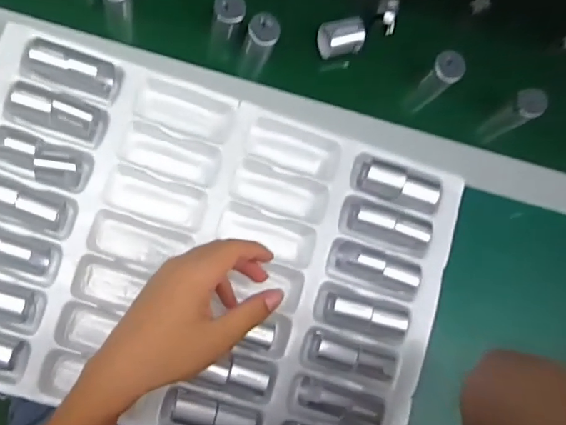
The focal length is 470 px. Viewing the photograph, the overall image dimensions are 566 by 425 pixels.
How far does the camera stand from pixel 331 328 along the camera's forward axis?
0.43 metres

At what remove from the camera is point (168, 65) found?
467mm

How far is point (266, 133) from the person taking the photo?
0.51 metres

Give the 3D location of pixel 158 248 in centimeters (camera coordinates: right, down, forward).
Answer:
(-11.6, 3.3, 42.4)

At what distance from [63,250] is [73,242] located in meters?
0.01

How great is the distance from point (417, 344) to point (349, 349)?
72 mm

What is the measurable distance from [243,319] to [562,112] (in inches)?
17.79

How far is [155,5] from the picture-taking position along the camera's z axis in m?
0.72

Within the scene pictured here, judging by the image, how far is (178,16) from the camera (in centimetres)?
72.2

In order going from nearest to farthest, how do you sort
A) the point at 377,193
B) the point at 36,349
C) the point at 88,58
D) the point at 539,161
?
the point at 36,349, the point at 88,58, the point at 377,193, the point at 539,161

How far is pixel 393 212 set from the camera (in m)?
0.47

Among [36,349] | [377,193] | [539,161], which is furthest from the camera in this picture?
[539,161]

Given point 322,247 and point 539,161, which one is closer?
point 322,247

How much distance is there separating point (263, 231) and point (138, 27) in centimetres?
43.6

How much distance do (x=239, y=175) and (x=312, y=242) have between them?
0.309 ft

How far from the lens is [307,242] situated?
0.46m

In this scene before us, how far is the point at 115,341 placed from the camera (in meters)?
0.32

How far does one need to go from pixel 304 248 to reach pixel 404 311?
0.11m

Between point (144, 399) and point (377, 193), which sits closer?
point (144, 399)

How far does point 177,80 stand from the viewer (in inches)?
17.98

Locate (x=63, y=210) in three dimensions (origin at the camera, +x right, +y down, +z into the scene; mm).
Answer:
(-200, -3, 406)

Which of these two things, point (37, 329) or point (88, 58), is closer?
point (37, 329)

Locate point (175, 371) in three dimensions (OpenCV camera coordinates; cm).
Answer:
(-7.5, 11.2, 31.4)
